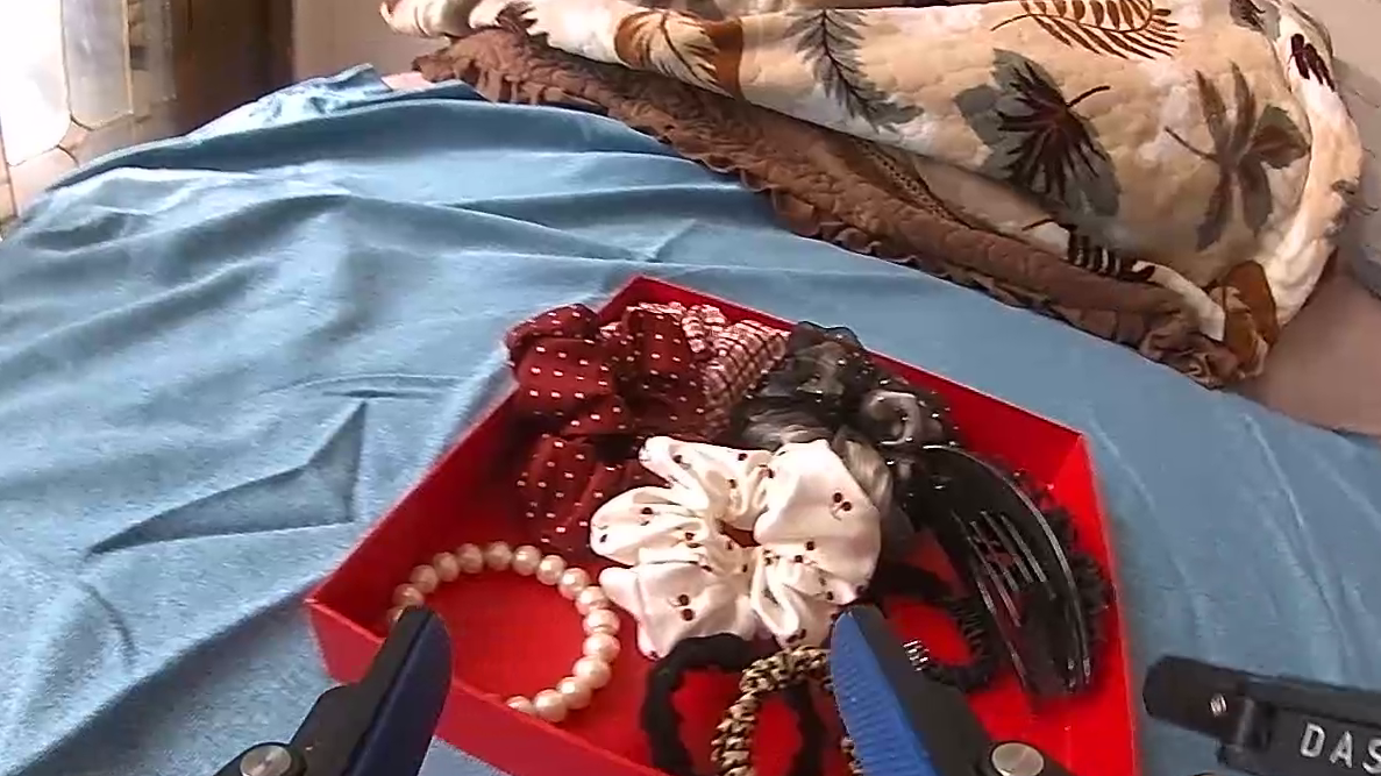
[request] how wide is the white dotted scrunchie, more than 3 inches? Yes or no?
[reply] no
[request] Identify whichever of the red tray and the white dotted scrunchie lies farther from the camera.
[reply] the white dotted scrunchie
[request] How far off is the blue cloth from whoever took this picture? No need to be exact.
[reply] 8 inches
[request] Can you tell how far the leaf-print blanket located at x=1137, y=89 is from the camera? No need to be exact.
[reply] 16 inches
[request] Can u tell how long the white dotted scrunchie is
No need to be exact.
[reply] 3 inches
